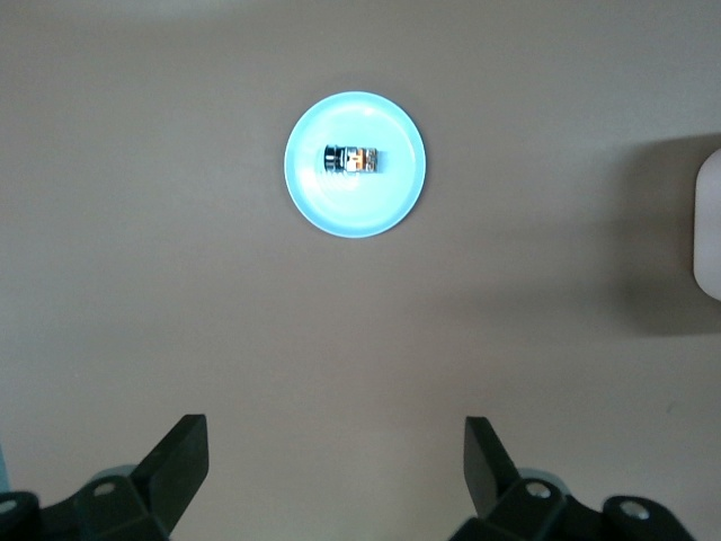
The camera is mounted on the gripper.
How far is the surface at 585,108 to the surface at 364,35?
29.7 cm
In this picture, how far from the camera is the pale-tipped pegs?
not found
